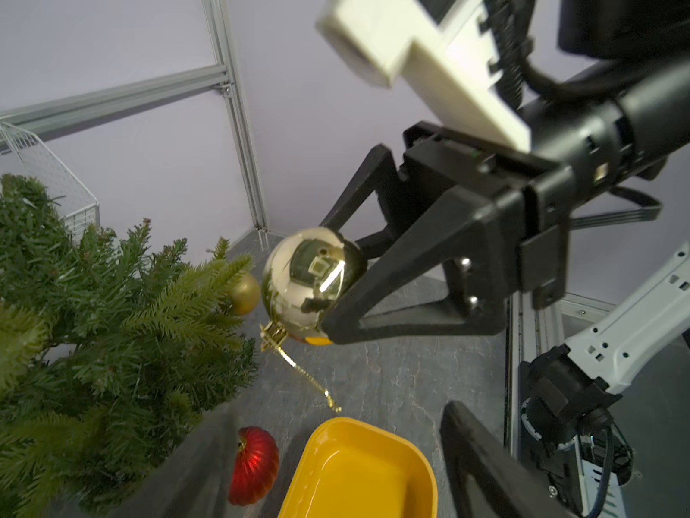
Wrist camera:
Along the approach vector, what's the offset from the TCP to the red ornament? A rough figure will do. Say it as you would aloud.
four inches
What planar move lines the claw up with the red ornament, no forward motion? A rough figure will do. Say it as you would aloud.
left: three inches, down: seven inches
